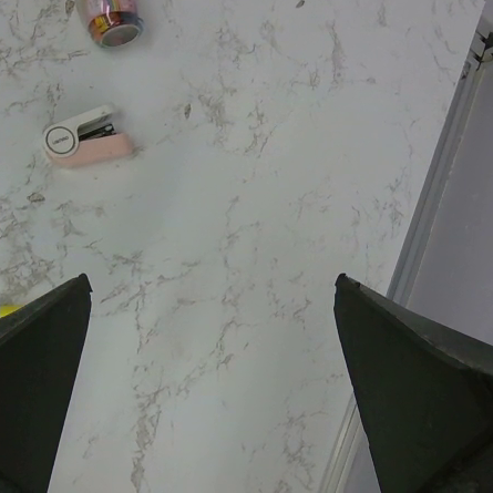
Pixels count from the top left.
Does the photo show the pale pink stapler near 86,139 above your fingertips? Yes.
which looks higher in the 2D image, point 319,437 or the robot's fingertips The robot's fingertips.
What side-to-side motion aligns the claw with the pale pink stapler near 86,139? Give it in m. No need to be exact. 0.10 m to the left.
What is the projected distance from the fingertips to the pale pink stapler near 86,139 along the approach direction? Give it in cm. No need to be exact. 19 cm.
